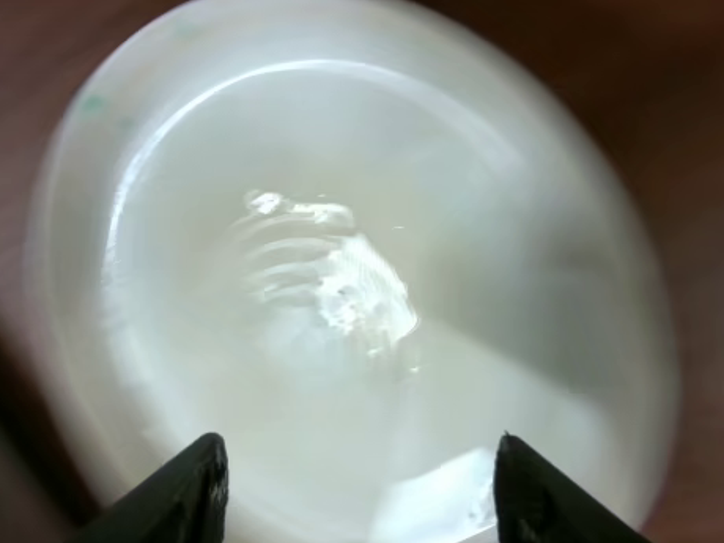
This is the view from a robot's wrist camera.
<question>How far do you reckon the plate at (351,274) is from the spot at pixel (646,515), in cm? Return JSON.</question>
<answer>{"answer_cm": 11.4}</answer>
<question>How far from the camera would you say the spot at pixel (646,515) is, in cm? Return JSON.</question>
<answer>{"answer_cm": 15.1}</answer>
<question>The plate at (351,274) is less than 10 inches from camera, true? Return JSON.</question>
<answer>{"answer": true}</answer>
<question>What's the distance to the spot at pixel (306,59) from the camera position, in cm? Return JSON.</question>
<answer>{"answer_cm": 14.8}</answer>
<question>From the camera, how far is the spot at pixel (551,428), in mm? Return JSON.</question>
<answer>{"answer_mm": 152}</answer>
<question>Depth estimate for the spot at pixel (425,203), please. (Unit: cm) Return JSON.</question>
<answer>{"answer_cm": 14.8}</answer>
